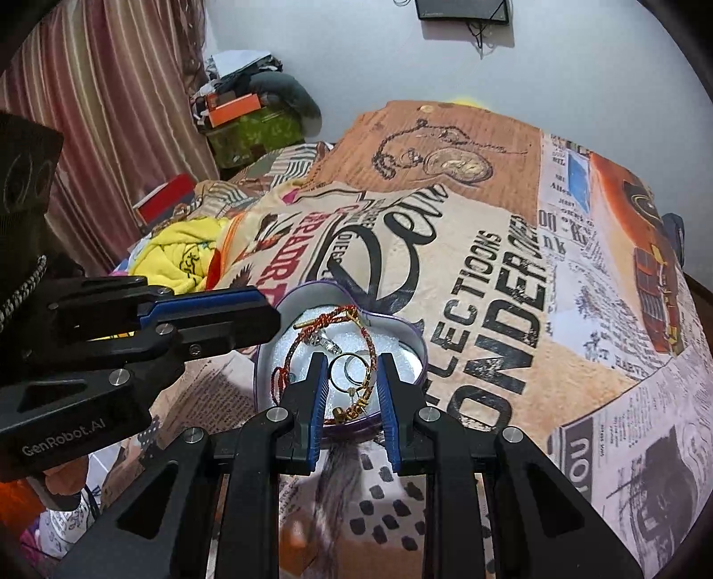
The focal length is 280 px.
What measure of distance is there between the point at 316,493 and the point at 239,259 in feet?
0.893

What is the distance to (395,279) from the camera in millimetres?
202

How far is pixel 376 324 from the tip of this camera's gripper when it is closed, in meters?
0.041

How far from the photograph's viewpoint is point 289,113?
4.472ft

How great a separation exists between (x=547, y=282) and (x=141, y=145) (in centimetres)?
196.5

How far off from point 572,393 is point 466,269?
0.120 m

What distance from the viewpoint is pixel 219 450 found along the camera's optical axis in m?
0.065

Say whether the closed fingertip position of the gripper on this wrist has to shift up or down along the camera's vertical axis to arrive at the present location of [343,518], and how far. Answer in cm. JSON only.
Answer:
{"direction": "down", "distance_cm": 8.6}

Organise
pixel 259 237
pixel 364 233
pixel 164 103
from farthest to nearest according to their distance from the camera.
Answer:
pixel 164 103, pixel 259 237, pixel 364 233

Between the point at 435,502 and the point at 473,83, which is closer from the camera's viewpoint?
the point at 435,502

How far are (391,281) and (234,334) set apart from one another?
13.2 cm

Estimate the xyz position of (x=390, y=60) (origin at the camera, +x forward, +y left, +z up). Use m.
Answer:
(0.968, -0.208, 1.147)

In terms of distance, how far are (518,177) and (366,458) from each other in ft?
1.603

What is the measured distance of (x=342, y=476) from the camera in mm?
131

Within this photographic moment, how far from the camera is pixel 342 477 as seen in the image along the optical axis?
0.429 ft

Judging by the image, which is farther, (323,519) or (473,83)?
(473,83)

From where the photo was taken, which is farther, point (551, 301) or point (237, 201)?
point (237, 201)

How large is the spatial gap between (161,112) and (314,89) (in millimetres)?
981

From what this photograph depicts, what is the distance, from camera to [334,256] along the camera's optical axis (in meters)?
0.228

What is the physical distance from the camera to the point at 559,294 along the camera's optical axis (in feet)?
0.553

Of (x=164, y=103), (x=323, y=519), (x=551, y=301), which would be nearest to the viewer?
(x=323, y=519)

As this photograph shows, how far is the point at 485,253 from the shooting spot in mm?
203

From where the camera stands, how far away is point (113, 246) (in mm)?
1201

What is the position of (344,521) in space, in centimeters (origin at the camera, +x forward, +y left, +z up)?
(11.3, 0.2, -12.5)

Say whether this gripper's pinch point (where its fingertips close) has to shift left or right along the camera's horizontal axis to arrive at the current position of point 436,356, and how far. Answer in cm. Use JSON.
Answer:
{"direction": "right", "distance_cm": 5.6}

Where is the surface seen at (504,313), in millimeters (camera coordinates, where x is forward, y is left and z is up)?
(165, -106, -13)

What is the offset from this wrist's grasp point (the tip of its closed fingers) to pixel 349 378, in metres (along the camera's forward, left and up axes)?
(0.020, 0.000, -0.010)
